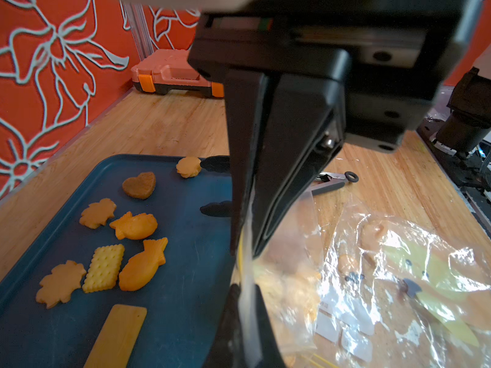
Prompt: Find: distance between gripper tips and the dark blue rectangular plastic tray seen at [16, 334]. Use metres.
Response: 0.266 metres

